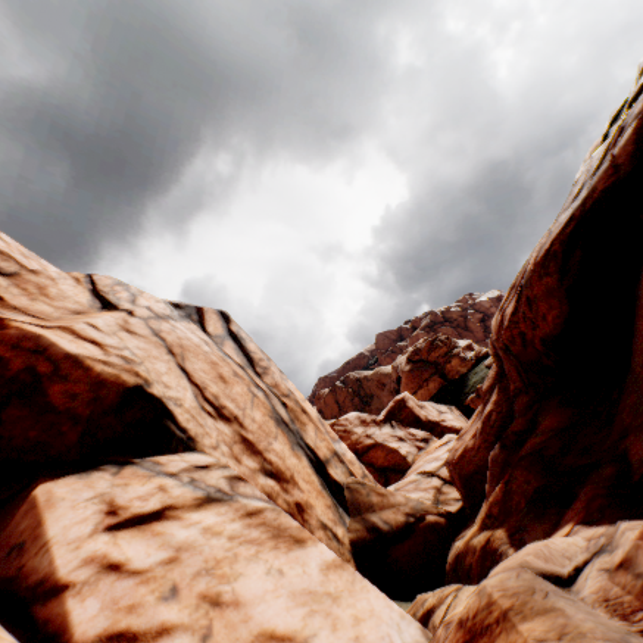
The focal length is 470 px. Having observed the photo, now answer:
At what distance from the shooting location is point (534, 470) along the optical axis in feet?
32.9

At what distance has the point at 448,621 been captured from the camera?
5.60m

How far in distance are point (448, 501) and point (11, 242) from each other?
19369 mm

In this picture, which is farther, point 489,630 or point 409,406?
point 409,406

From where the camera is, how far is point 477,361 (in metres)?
69.4

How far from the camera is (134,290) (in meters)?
16.9

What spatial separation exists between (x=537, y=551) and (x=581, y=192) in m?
7.73

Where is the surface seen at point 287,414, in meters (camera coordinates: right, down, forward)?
(-1.31, 3.54, 17.65)

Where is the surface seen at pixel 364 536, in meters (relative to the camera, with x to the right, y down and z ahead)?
(1.38, 7.14, 15.47)

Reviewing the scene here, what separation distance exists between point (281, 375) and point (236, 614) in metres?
14.5

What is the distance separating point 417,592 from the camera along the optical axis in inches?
571

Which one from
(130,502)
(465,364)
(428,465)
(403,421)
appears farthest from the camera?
(465,364)

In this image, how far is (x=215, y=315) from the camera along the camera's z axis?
62.4ft

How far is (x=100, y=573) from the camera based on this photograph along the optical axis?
255 inches

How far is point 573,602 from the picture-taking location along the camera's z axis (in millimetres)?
3579

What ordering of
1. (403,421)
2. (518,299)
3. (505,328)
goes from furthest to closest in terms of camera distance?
(403,421)
(505,328)
(518,299)

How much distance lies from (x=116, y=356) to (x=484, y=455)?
11.2 m

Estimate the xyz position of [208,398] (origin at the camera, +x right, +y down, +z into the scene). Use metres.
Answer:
(-3.44, 2.34, 14.03)

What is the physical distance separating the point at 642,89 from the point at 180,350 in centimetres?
1493

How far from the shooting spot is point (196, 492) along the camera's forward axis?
887 cm

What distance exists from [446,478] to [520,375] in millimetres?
11127

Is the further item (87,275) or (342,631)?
(87,275)

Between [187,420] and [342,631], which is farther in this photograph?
[187,420]
